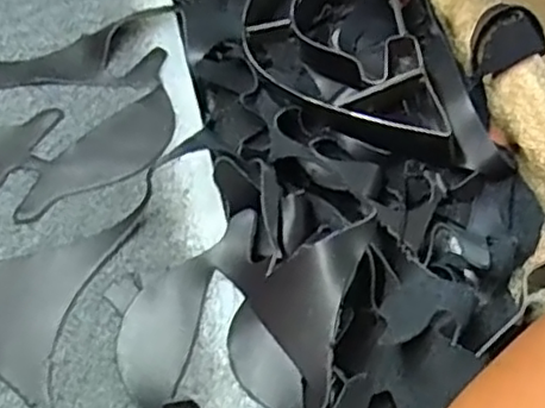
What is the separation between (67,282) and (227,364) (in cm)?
10.7

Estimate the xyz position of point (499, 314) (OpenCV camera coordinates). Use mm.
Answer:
(126, 61, 389)

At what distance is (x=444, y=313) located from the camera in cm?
34.9

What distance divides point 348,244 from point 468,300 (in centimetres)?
6.8

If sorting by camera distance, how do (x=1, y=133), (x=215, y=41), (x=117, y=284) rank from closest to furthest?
(x=117, y=284), (x=1, y=133), (x=215, y=41)

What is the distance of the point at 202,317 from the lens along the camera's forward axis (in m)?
0.391

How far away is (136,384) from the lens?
1.210ft

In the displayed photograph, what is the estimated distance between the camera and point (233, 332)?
0.380 meters

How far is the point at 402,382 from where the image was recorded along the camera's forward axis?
35.3 cm

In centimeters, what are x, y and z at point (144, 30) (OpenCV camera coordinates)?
(-9.3, -12.7, 53.6)

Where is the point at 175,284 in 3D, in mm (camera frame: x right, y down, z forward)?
(-53, 45, 405)

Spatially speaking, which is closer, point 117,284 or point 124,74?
point 117,284

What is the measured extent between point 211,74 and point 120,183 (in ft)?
0.387

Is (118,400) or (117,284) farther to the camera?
(117,284)

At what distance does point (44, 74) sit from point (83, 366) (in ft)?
0.741

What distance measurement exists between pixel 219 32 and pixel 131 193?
17.0 centimetres

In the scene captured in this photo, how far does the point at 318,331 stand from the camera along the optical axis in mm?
357

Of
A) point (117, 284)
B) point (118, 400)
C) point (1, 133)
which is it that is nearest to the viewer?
point (118, 400)

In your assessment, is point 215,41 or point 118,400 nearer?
point 118,400

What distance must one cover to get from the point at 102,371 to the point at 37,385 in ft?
0.108

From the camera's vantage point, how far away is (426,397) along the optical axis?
33.9cm

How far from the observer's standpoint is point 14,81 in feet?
1.680

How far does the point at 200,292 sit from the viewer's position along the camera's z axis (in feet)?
1.316
